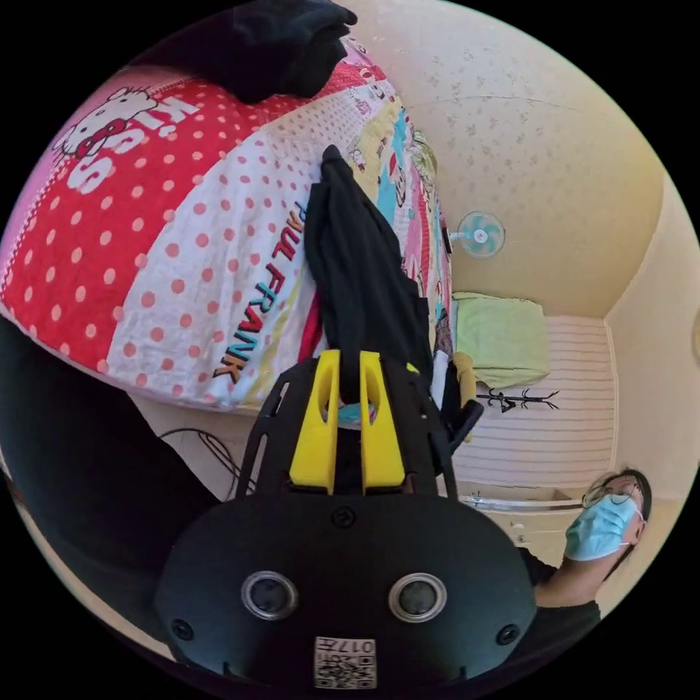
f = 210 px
(1) For this image, determine the depth of the spot at pixel column 270, row 292.
A: 0.31m
B: 0.09m
C: 0.16m
D: 0.04m
Solution: C
(2) Let me check the distance from the spot at pixel column 270, row 292 to the spot at pixel column 319, row 323.
A: 0.09m
B: 0.07m
C: 0.14m
D: 0.20m
Solution: B
(3) Which is nearest the camera out of the spot at pixel column 319, row 323 and the spot at pixel column 459, row 529?
A: the spot at pixel column 459, row 529
B: the spot at pixel column 319, row 323
Solution: A
